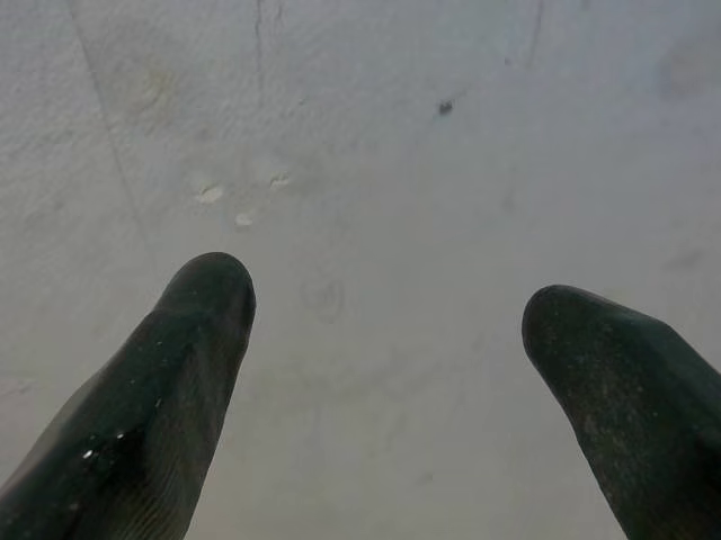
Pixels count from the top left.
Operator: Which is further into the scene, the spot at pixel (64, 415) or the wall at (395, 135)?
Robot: The wall at (395, 135).
